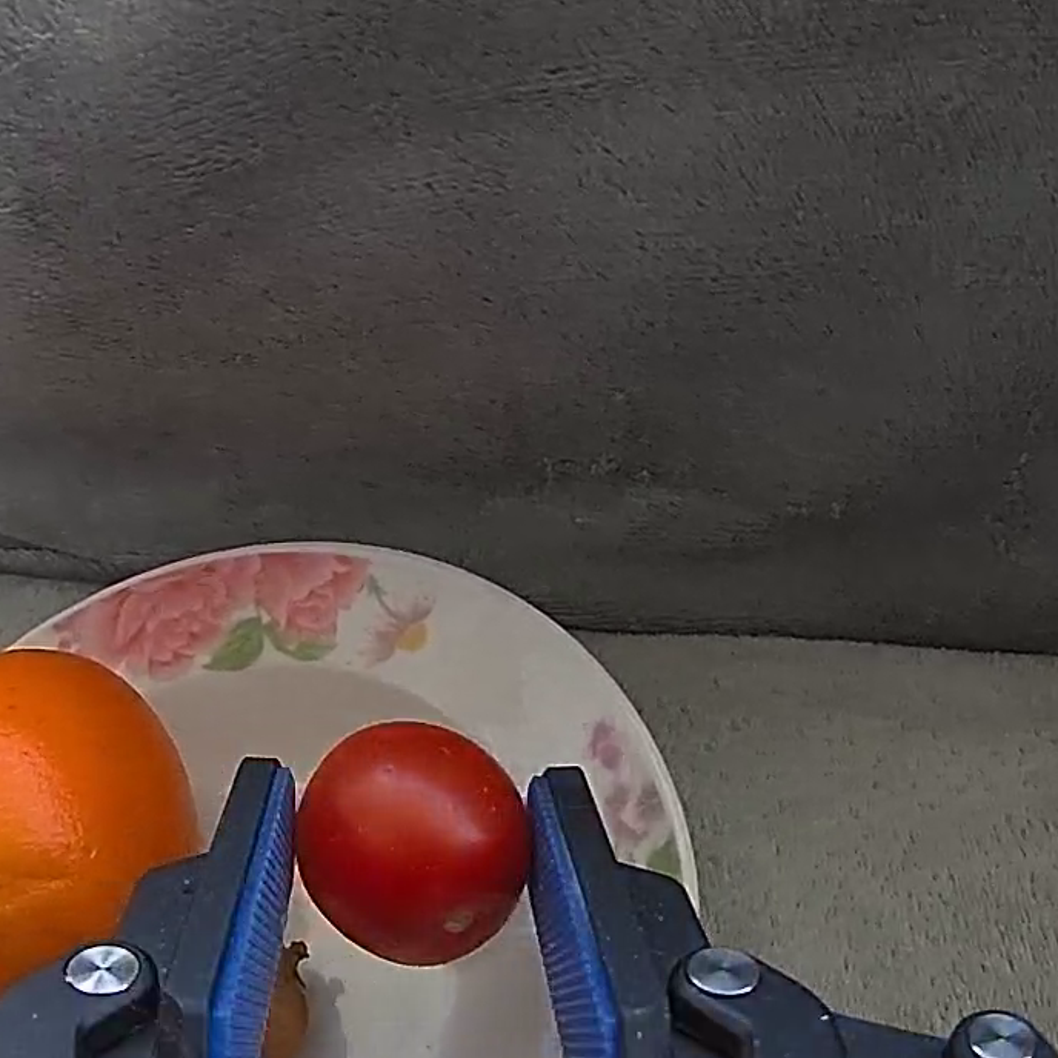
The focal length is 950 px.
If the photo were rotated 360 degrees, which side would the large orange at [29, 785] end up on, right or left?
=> left
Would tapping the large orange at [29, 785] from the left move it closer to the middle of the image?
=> yes
